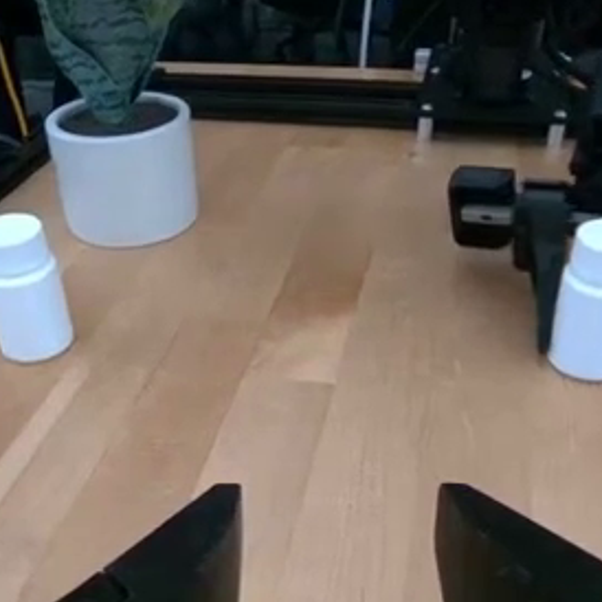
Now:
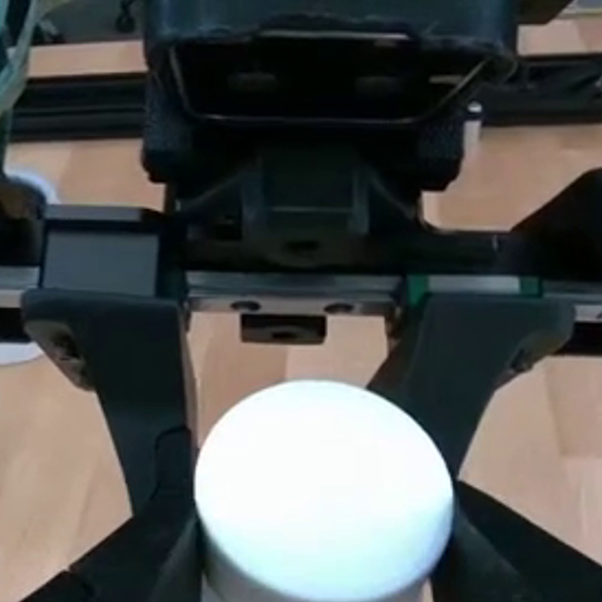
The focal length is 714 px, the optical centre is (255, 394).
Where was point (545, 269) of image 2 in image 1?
moved
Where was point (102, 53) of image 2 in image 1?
[231, 66]
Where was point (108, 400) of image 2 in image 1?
moved
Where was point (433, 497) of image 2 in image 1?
moved
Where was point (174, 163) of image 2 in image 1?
moved
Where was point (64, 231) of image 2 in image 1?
moved
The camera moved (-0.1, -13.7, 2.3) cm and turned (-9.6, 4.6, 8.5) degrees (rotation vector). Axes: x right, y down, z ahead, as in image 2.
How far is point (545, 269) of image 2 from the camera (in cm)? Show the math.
Match in image 1: it moved, so can't triangulate
Depth ≈ 14.9 cm
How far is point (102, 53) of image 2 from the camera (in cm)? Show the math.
Match in image 1: (231, 66)
Lens distortion: small
Corrected for the turn = (231, 66) rotated by (9.6, -4.6, -8.5) degrees = (105, -83)
Disparity in y = -83 − 53 = -136 px
Pixels from centre = -83 − 394 = -477 px
Depth = (focal length × move down − pixels from centre × move ahead) / disparity = (714 × (-13.7) − (-477) × 2.3) / (-136) = (-9781.8 − (-1097.1)) / (-136) = -8684.7 / (-136) = 63.9 cm
